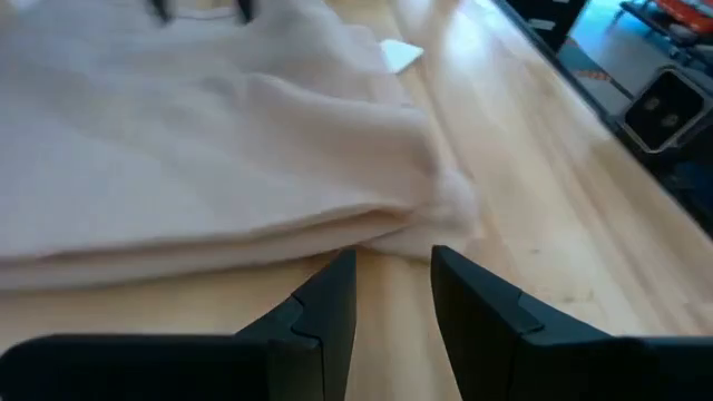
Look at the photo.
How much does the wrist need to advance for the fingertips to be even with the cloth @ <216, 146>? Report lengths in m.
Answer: 0.061 metres
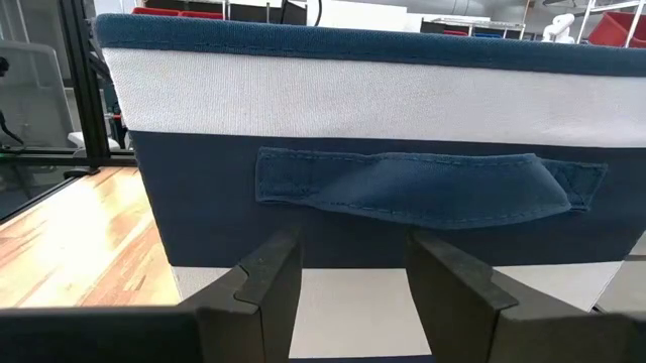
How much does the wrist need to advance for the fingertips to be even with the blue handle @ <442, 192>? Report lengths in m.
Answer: 0.006 metres
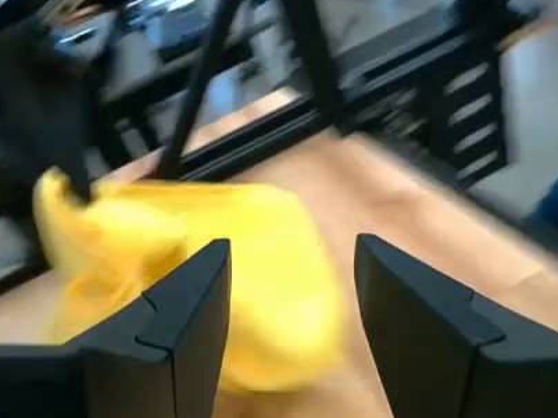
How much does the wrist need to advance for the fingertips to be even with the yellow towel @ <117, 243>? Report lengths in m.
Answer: 0.083 metres
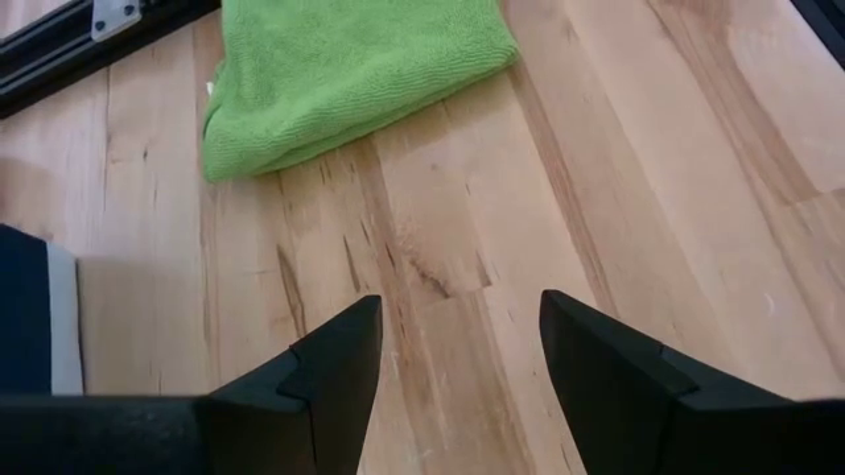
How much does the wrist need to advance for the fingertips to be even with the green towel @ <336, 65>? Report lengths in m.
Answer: 0.199 metres
